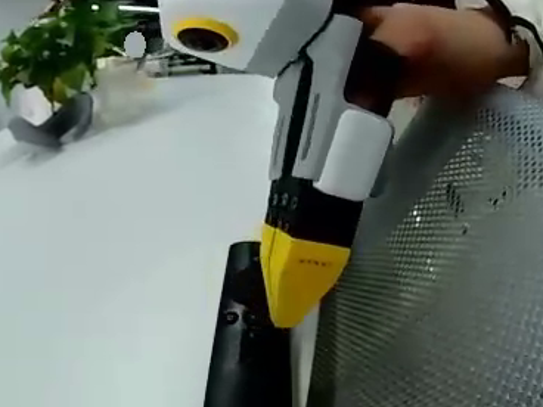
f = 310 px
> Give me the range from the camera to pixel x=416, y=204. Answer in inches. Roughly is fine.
7 in
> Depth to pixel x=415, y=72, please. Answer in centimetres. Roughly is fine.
13 cm
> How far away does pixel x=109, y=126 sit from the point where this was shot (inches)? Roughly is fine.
22 in
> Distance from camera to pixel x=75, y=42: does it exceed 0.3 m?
yes
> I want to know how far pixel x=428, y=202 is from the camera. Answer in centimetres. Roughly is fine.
16 cm
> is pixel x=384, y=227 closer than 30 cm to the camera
yes
